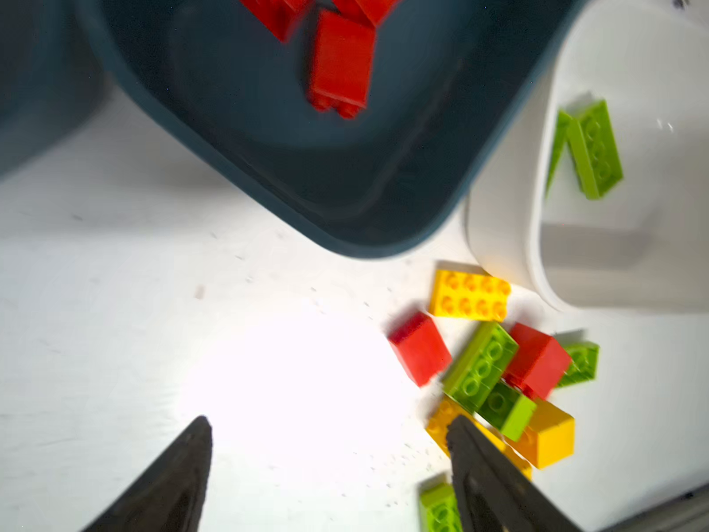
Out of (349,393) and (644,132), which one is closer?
(349,393)

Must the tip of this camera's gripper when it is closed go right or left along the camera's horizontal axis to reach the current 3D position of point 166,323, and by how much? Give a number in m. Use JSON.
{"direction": "left", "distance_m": 0.099}

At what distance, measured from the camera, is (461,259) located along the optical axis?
235mm

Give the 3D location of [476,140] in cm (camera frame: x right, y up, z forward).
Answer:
(5.8, 5.7, 14.9)

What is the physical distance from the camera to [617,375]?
0.33m

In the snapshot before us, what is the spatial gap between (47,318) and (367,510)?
0.25m

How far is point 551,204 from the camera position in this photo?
254 millimetres

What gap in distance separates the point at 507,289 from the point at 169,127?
0.778 ft

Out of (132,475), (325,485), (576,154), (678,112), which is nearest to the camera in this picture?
(132,475)

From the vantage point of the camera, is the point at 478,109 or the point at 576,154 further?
the point at 576,154

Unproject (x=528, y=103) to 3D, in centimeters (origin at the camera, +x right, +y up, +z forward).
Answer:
(9.2, 8.2, 16.7)

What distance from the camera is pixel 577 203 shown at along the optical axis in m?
0.26

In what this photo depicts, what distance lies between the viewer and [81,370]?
15.1 cm

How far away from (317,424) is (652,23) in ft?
1.00

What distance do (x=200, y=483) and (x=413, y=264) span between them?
0.562 ft

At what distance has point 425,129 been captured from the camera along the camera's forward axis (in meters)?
0.19

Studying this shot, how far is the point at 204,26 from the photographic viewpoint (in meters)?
0.14

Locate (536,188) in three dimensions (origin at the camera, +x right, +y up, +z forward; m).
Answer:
(0.092, 0.037, 0.160)

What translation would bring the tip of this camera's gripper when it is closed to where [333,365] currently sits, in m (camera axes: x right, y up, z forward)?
(-0.006, -0.015, 0.113)

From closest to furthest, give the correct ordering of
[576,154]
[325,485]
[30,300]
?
1. [30,300]
2. [325,485]
3. [576,154]

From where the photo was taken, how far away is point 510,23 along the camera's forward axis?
184 mm

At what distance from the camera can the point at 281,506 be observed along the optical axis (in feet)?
0.69

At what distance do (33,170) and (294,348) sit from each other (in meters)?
0.16

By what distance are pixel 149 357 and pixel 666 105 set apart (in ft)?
1.38

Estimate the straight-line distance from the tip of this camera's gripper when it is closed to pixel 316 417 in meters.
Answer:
0.13

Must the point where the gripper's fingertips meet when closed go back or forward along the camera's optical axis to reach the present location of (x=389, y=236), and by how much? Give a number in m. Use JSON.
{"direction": "forward", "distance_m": 0.045}

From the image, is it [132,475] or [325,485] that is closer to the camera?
[132,475]
